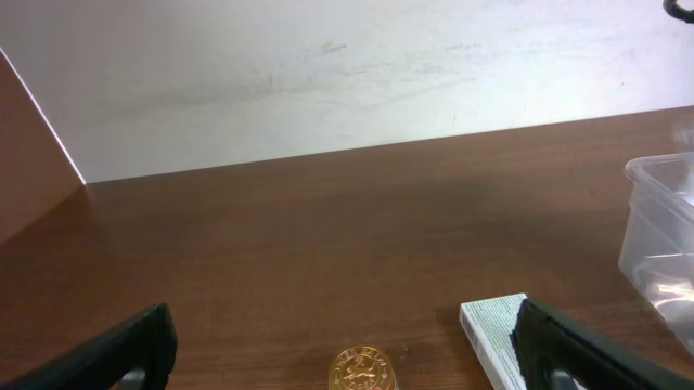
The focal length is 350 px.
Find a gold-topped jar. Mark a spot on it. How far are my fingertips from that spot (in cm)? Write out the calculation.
Where the fingertips would meet: at (345, 320), depth ≈ 9.5 cm
Gold-topped jar: at (362, 367), depth ≈ 20.7 cm
Ahead = object depth − fingertip depth = 20.7 − 9.5 = 11.2 cm
Right of the fingertips ≈ 0.9 cm
Down from the fingertips ≈ 6.8 cm
Distance = √(ahead² + right² + down²) = √(11.2² + 0.9² + 6.8²) = 13.1 cm
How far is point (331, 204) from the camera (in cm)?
47.3
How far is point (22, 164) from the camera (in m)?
0.56
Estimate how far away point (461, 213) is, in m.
0.41
